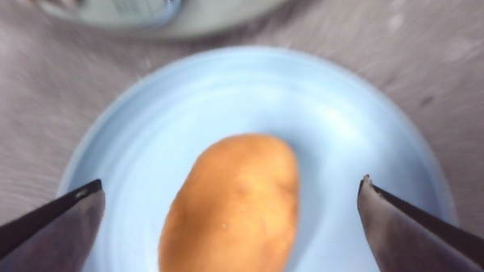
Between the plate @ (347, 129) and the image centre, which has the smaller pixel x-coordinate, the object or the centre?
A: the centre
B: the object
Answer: A
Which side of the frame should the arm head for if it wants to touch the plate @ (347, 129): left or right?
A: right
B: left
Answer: A
